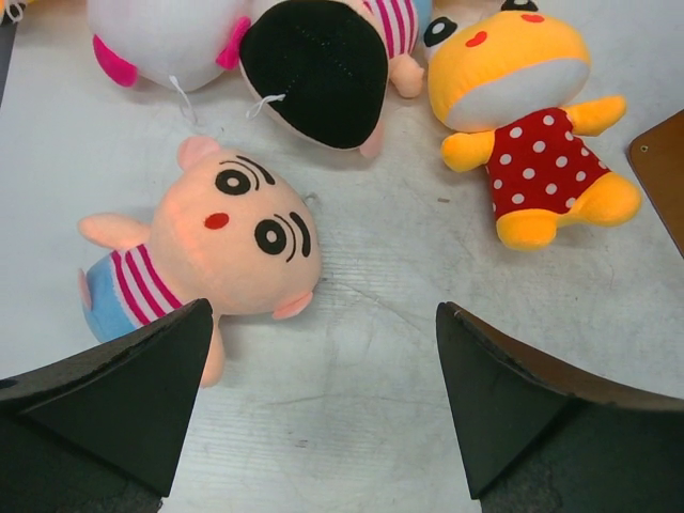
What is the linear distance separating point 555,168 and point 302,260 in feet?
0.64

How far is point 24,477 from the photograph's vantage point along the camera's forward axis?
0.06m

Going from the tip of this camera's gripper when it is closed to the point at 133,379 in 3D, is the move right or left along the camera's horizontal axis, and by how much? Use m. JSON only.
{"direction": "left", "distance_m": 0.042}

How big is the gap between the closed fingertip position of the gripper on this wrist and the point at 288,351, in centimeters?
20.0

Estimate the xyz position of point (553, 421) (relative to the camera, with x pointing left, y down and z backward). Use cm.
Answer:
(-3.5, 2.6, -6.9)

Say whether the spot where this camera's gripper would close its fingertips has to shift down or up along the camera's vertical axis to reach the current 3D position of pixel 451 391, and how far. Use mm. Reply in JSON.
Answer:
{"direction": "down", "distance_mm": 24}

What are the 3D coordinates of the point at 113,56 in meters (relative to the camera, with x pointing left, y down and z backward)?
(0.174, -0.158, -0.321)

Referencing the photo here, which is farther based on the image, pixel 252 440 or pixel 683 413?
pixel 252 440

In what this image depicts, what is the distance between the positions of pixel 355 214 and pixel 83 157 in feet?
0.78

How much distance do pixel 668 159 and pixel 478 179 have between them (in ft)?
0.49

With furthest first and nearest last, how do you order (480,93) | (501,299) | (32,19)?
(32,19)
(501,299)
(480,93)

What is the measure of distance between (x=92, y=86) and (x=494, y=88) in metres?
0.34

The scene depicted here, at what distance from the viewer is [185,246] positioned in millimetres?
249

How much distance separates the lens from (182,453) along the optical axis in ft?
1.06

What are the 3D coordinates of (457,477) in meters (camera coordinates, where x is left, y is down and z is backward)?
(-0.093, 0.170, -0.328)

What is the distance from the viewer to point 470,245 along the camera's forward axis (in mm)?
356

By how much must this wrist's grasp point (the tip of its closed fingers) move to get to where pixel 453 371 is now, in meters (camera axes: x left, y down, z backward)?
(-0.040, 0.017, 0.020)

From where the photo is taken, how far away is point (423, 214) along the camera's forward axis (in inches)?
14.12

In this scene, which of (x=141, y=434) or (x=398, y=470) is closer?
(x=141, y=434)

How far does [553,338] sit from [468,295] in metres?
0.08

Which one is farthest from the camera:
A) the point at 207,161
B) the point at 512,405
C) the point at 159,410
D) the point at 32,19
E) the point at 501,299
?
the point at 32,19

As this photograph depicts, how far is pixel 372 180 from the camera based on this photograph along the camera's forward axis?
36.2 centimetres

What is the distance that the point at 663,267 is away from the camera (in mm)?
358

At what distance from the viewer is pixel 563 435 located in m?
0.07

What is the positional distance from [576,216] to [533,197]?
3.6 cm

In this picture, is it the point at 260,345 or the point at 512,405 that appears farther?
the point at 260,345

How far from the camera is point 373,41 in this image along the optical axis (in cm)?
29.3
